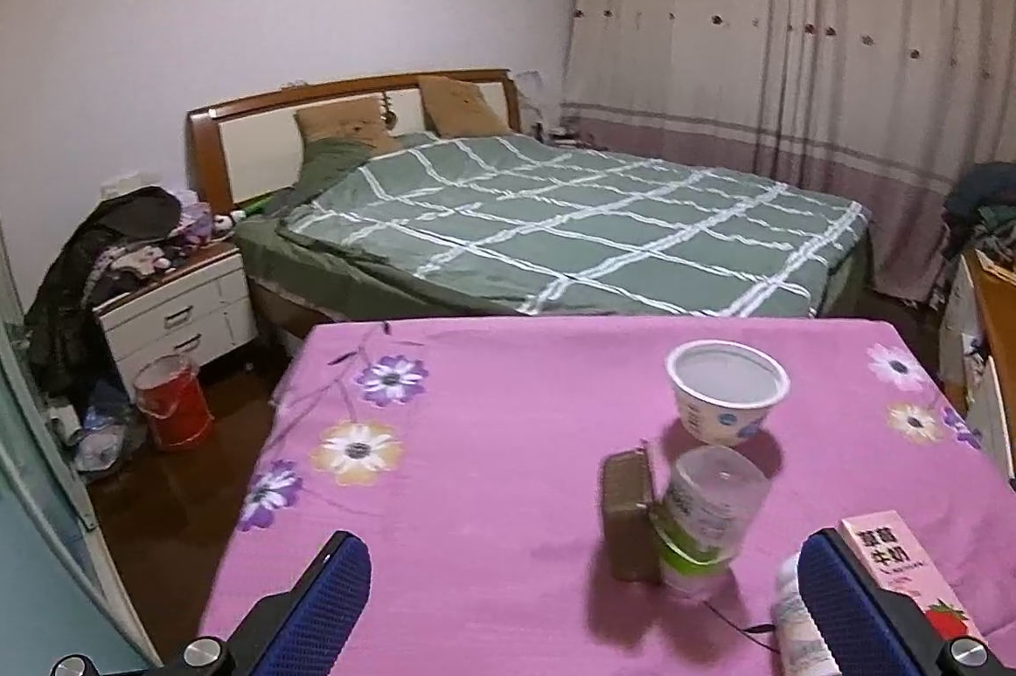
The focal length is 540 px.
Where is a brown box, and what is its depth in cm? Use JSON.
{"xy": [629, 529], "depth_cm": 26.5}
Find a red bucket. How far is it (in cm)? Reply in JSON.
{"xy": [172, 403], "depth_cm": 134.3}
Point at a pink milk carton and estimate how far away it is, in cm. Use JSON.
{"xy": [902, 573], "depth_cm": 25.0}
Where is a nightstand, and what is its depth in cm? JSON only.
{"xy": [177, 315], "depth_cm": 144.9}
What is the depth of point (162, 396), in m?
1.315
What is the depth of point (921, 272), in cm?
250.2
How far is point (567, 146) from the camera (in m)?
2.934
